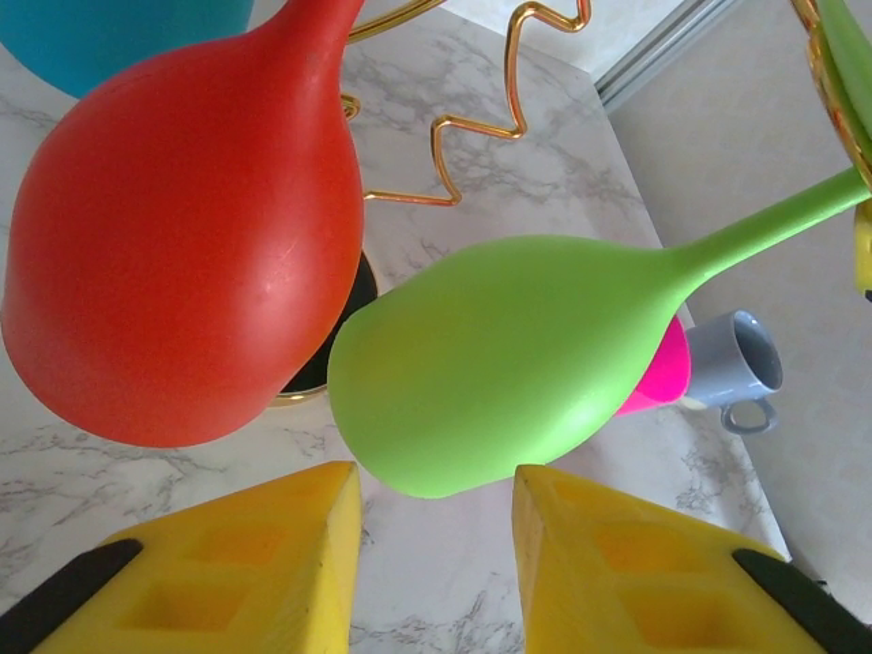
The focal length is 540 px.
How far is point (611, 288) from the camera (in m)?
0.138
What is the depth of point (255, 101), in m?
0.093
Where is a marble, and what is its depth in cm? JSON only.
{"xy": [438, 582], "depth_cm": 34.4}
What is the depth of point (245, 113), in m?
0.094
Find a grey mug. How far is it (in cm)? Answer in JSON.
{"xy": [733, 354], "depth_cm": 51.4}
